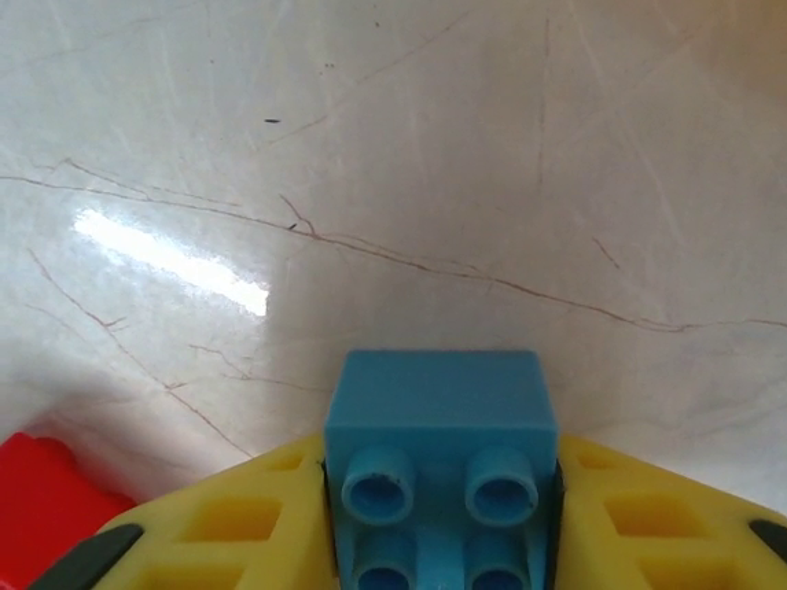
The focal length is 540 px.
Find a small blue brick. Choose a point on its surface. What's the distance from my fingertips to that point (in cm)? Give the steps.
Where the fingertips would meet: at (441, 465), depth ≈ 9.3 cm
Small blue brick: at (441, 439), depth ≈ 7.2 cm
Forward = object depth − fingertip depth = 7.2 − 9.3 = -2.1 cm
Right of the fingertips ≈ 0.0 cm
Down from the fingertips ≈ -1.2 cm
Distance = √(forward² + right² + down²) = √((-2.1)² + 0.0² + (-1.2)²) = 2.4 cm
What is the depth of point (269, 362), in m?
0.09
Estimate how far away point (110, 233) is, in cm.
8.3
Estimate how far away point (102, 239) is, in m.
0.08
